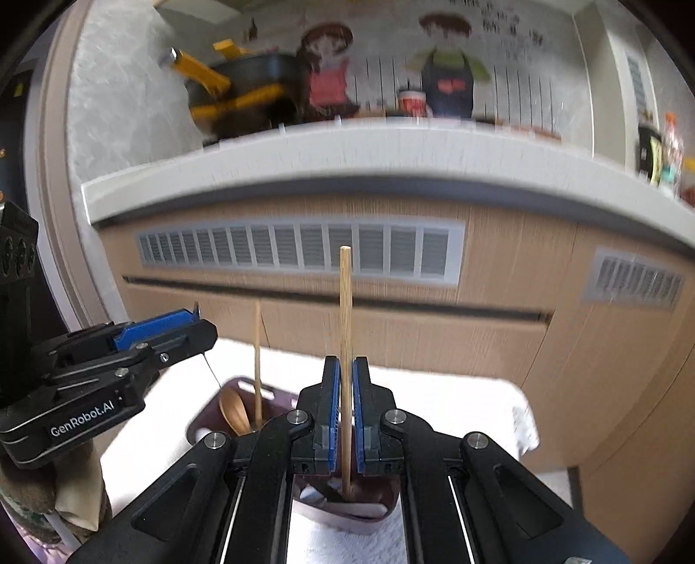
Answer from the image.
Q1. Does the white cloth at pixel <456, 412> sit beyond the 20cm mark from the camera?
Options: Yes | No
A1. Yes

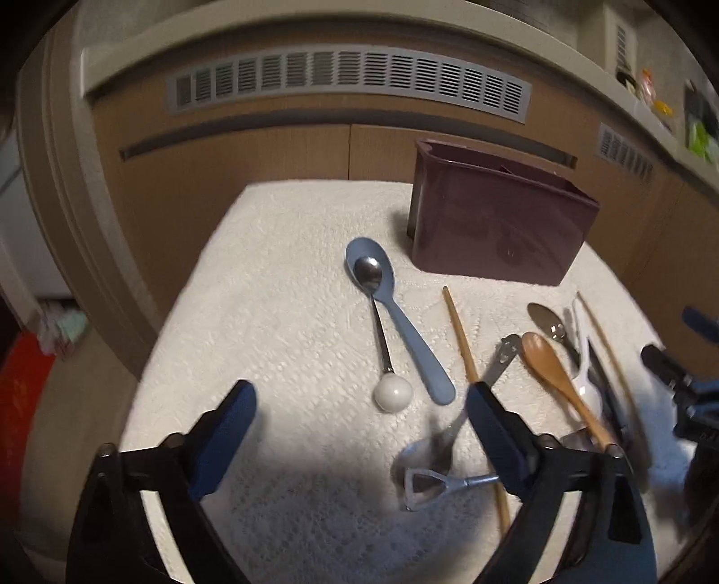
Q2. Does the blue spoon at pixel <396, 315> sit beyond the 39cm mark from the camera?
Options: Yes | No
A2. No

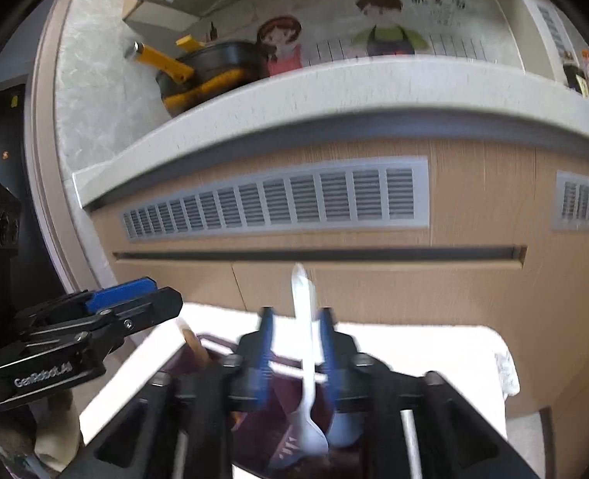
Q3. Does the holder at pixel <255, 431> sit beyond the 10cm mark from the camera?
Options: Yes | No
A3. Yes

